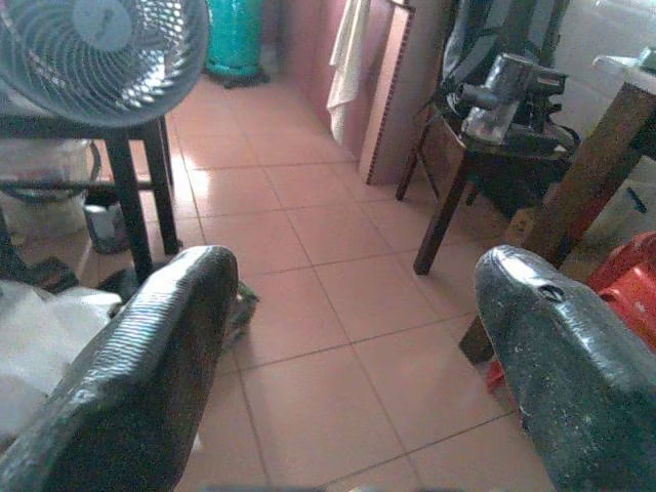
Order pixel x=338, y=134 and pixel x=325, y=305 by distance to the camera: which is closest?

Pixel x=325, y=305.

How far is pixel x=338, y=134 located from pixel x=587, y=400?

153.9 cm.

camera to pixel x=24, y=186 distance pls

89.2 cm.

